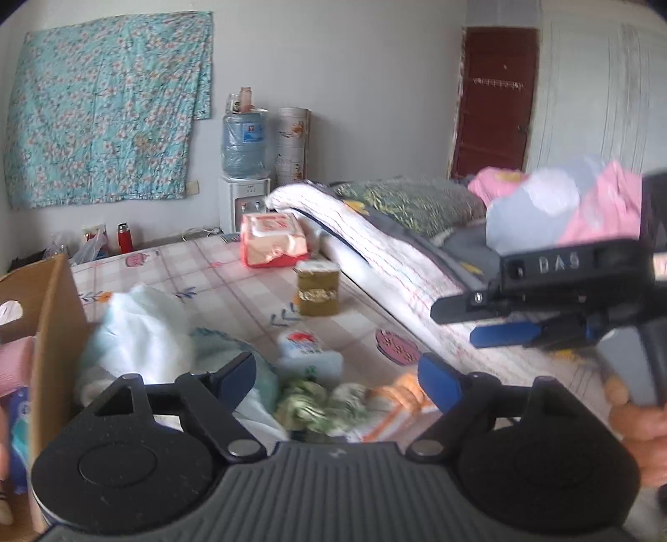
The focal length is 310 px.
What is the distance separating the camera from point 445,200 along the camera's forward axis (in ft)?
2.23

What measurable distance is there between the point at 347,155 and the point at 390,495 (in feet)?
7.53

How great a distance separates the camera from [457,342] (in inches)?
13.94

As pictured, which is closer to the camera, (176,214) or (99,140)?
(99,140)

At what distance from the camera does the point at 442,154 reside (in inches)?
103.20

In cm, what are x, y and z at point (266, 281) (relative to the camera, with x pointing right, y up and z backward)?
(-11.4, 0.9, -49.0)

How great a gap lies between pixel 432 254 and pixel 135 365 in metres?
0.43

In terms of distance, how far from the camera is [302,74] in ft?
5.46

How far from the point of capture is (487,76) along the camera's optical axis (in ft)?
6.78

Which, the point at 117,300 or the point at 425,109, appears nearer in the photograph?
the point at 117,300

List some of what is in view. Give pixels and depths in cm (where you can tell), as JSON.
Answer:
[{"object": "bed sheet", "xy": [234, 288], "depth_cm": 46.3}, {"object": "cardboard box", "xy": [54, 334]}]

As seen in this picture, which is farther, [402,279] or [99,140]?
[99,140]

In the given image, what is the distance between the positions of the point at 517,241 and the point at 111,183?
188.8 cm

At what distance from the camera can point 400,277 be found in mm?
450

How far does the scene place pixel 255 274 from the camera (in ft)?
1.64

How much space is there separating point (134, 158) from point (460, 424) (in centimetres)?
190.9

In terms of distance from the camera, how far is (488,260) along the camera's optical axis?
547mm

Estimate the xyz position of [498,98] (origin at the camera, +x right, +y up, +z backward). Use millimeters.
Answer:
(1368, 1599, -2059)
